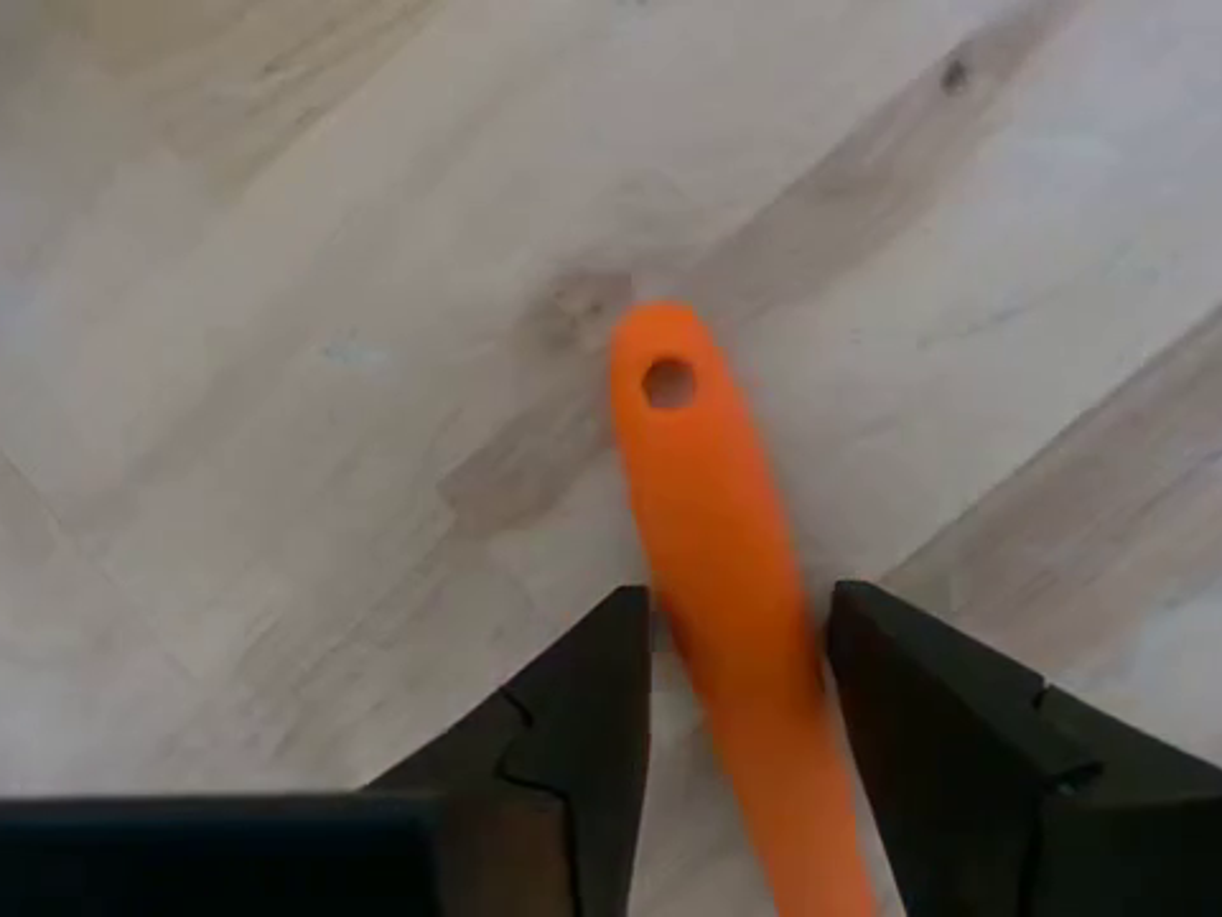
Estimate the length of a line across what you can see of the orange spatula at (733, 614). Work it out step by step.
Real span ≈ 1.8 cm
Edges: (672, 631), (805, 596)
Span in pixels = √((805 − 672)² + (631 − 596)²) = 138 px
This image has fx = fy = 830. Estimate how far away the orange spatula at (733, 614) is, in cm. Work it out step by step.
Distance = focal length × real span ÷ span in pixels = 830 × 1.8 ÷ 138 = 10.8 cm
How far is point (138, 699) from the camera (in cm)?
12.2
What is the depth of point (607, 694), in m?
0.07
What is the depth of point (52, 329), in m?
0.12
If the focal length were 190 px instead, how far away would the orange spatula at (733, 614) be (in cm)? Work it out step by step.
Distance = focal length × real span ÷ span in pixels = 190 × 1.8 ÷ 138 = 2.5 cm
